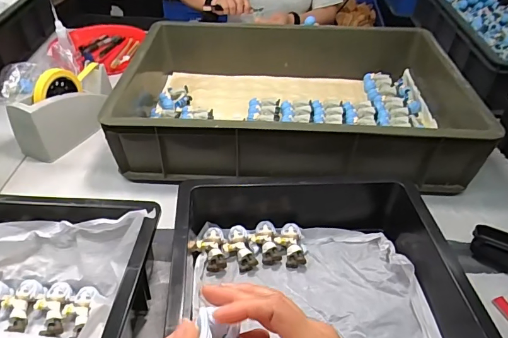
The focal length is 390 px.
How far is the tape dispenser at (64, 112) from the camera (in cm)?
71.6
